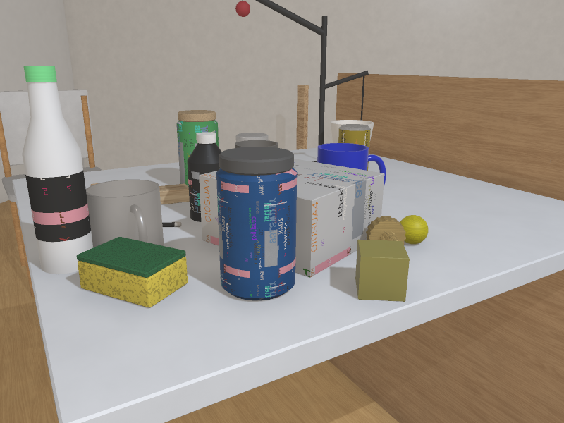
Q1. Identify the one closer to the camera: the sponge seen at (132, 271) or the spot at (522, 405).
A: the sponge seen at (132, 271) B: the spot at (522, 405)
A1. A

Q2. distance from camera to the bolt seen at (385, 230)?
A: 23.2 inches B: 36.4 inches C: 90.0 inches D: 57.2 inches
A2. A

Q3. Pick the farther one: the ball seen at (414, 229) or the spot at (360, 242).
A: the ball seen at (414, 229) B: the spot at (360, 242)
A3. A

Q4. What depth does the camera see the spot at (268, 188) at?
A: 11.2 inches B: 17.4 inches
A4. B

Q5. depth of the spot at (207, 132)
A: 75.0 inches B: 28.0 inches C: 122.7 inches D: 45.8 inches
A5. B

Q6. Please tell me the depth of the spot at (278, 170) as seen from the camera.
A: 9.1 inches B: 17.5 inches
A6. B

